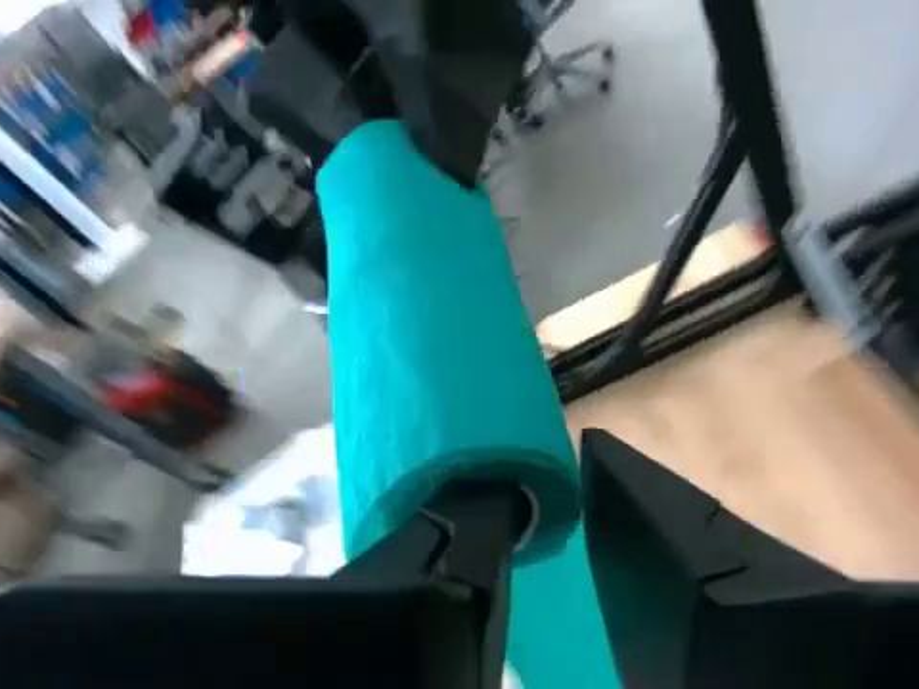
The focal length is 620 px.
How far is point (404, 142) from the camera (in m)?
0.162
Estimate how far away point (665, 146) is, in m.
2.461
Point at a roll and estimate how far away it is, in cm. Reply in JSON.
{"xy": [433, 366], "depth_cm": 10.2}
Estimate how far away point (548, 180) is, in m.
2.736
